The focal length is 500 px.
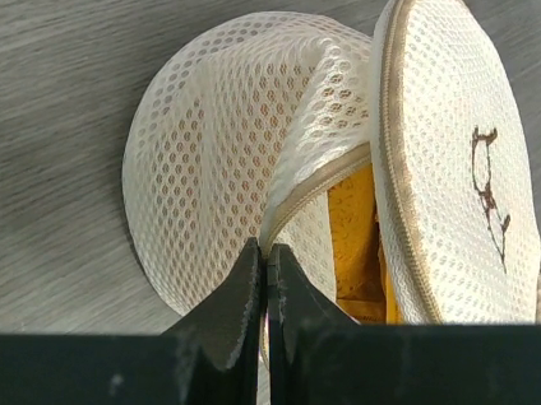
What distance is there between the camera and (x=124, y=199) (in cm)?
21.5

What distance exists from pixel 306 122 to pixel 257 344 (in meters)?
0.083

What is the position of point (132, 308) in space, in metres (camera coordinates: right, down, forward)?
(-0.062, 0.047, 0.226)

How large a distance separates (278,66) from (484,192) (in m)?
0.086

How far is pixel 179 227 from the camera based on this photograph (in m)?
0.199

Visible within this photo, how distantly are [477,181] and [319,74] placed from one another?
70mm

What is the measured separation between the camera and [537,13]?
406 mm

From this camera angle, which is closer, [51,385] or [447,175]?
[51,385]

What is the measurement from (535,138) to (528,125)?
0.053 feet

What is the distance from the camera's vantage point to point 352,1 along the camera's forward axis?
0.285m

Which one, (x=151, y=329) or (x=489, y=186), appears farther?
(x=151, y=329)

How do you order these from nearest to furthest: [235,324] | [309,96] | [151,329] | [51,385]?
[51,385], [235,324], [309,96], [151,329]

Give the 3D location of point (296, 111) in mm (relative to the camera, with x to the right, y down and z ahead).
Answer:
(8, -27, 149)

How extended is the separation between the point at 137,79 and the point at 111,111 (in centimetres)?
1.8

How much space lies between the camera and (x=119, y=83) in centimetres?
21.3

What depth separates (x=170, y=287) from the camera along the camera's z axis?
0.216m

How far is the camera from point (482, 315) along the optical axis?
0.526ft

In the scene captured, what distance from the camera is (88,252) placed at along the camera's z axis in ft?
0.698

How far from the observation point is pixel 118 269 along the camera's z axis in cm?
22.1

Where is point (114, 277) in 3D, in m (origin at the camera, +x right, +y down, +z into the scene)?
(-0.068, 0.032, 0.220)

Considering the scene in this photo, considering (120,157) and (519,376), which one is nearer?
(519,376)

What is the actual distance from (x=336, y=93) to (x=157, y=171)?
0.088m

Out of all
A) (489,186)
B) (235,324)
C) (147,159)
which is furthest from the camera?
(147,159)
